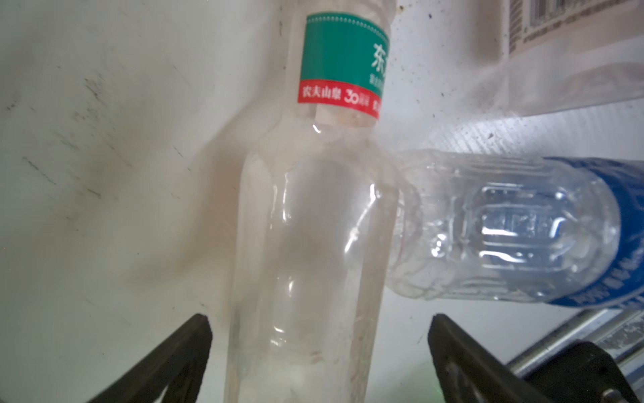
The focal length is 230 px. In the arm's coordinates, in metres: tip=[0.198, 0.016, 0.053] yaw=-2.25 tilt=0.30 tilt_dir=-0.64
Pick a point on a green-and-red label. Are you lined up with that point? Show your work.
Green-and-red label: at (345, 42)
Spot straight below the gripper: (320, 273)
Error right in the picture ≈ 0.009 m
Error up in the picture ≈ 0.102 m
Picture right, in the arm's axes = (cos(yaw), sin(yaw)) = (cos(-2.25), sin(-2.25)) = (-0.628, -0.778)
Picture up, in the arm's axes = (-sin(yaw), cos(yaw)) = (0.778, -0.628)
Move = error right × picture right + error up × picture up = 0.009 × (-0.628, -0.778) + 0.102 × (0.778, -0.628) = (0.074, -0.071) m
Target = tip + move = (0.198, 0.016) + (0.074, -0.071) = (0.272, -0.055) m
Distance to move = √(0.074² + (-0.071)²) = 0.103 m
Lined up (within 0.02 m)? 0.103 ≥ 0.02, so no
